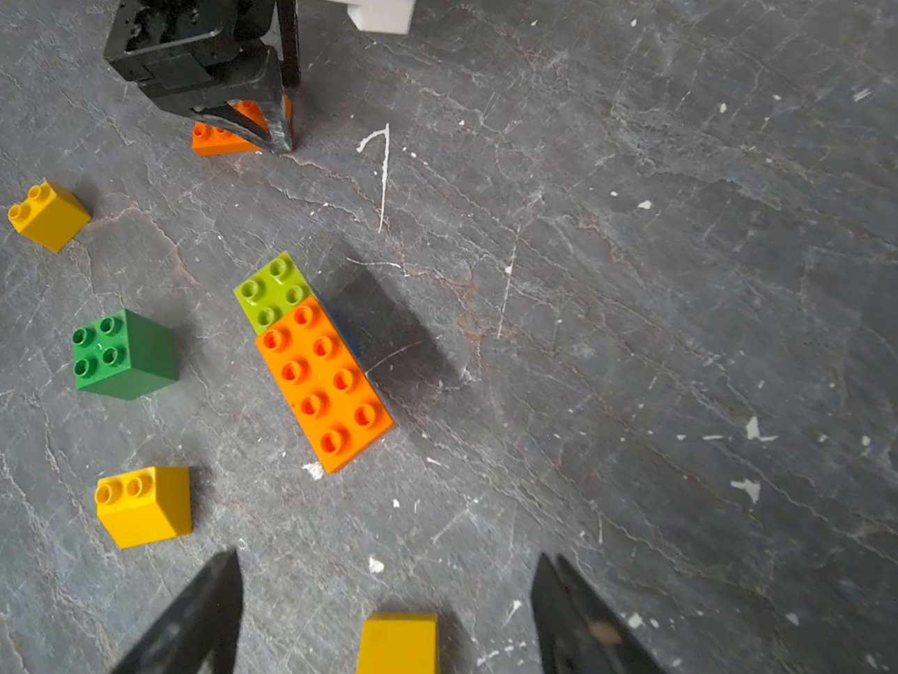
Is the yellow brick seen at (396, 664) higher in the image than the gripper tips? no
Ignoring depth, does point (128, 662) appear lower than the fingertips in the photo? yes
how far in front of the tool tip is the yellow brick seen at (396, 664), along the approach 47 mm
